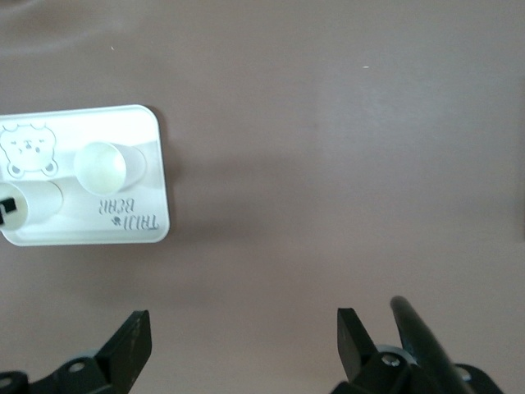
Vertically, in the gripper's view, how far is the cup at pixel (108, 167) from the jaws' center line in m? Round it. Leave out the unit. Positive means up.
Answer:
0.07
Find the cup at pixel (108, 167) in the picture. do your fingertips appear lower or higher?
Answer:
lower
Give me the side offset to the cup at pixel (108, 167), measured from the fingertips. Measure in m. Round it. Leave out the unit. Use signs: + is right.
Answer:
-0.20
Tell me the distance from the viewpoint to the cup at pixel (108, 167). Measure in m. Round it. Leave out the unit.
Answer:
0.44
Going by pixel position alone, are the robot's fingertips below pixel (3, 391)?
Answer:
no
